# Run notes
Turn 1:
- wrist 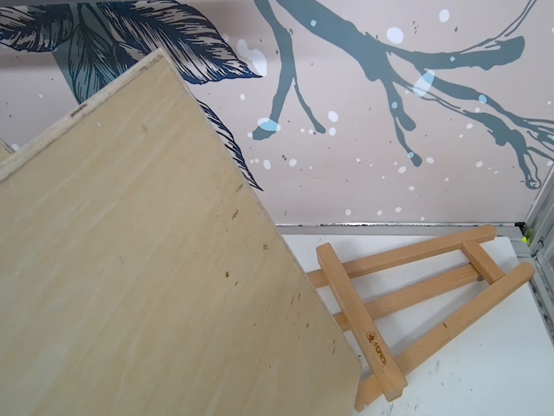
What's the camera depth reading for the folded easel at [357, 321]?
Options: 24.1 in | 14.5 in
14.5 in
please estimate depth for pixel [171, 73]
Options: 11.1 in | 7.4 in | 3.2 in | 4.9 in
7.4 in
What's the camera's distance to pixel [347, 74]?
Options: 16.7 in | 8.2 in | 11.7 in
16.7 in
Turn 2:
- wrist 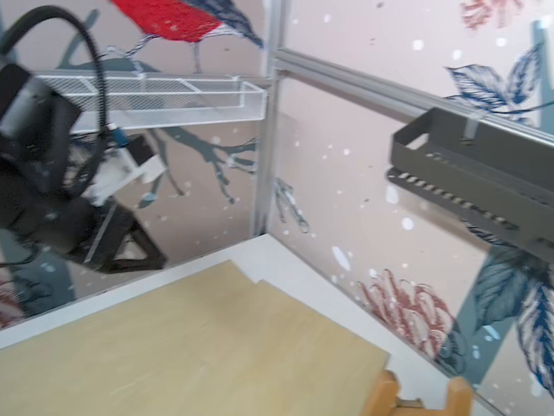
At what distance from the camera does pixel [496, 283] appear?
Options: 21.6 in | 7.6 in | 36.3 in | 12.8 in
21.6 in
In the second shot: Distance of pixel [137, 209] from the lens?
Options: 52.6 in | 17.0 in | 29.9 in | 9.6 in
29.9 in
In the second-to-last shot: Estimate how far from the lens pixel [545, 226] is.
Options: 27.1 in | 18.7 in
18.7 in
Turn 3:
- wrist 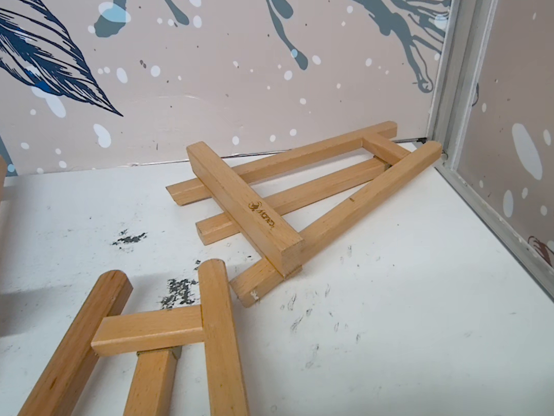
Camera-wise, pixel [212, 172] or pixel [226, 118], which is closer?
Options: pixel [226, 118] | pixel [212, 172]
pixel [212, 172]
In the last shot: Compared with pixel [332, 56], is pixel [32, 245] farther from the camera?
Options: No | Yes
No
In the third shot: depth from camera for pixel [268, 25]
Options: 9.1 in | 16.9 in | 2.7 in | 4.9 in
16.9 in
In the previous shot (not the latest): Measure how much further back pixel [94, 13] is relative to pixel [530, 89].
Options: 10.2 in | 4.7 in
4.7 in
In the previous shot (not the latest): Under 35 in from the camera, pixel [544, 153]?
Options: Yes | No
Yes
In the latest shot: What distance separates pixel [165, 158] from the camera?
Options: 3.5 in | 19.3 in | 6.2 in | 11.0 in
19.3 in
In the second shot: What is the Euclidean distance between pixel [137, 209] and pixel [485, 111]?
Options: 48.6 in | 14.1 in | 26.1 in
26.1 in
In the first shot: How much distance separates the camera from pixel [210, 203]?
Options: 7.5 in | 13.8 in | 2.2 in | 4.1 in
7.5 in
